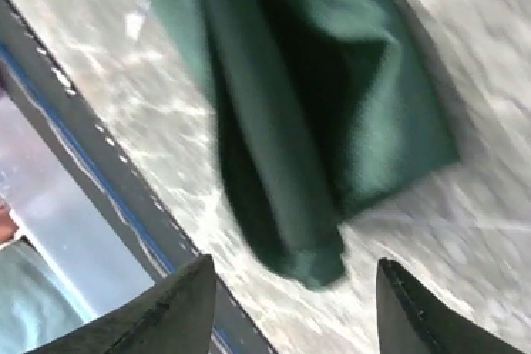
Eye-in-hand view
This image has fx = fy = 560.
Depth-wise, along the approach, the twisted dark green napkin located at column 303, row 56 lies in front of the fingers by 61 mm.
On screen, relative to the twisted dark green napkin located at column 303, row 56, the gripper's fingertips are lower.
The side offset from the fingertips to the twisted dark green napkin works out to 2 mm to the right.
